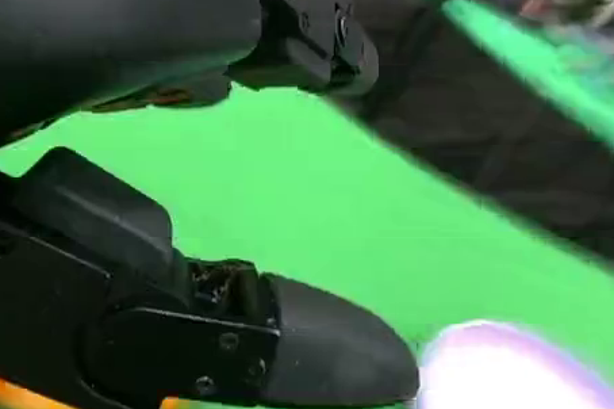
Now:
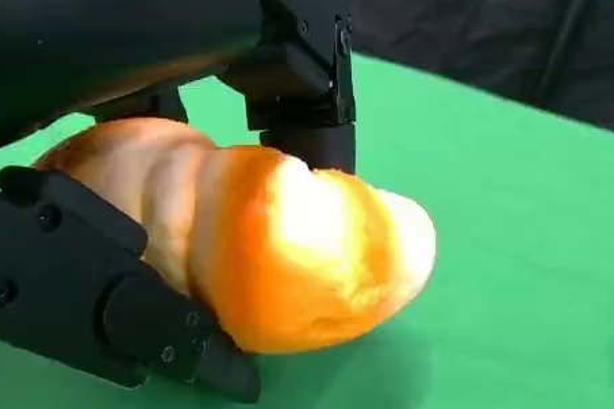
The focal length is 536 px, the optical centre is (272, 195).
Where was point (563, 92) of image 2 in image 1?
[399, 92]
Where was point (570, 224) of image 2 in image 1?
[352, 252]
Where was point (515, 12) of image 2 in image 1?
[378, 13]
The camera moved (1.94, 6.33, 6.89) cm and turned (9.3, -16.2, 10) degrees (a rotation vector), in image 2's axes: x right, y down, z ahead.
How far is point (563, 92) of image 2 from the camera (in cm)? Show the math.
In image 1: (399, 92)
Lens distortion: small
Without the rotation = (399, 92) rotated by (-9.3, 16.2, -10) degrees = (555, 138)
Shift in y = 138 − 92 = 46 px
Pixels from centre = 138 − 195 = -57 px
Depth = (focal length × move down − pixels from centre × move ahead) / shift = (536 × 6.33 − (-57) × 6.89) / 46 = (3392.88 − (-392.73)) / 46 = 3785.61 / 46 = 82.3 cm
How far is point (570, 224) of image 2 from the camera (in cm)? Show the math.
In image 1: (352, 252)
Lens distortion: small
Without the rotation = (352, 252) rotated by (-9.3, 16.2, -10) degrees = (542, 321)
Shift in y = 321 − 224 = 97 px
Pixels from centre = 321 − 195 = 126 px
Depth = (focal length × move down − pixels from centre × move ahead) / shift = (536 × 6.33 − 126 × 6.89) / 97 = (3392.88 − 868.14) / 97 = 2524.74 / 97 = 26.0 cm
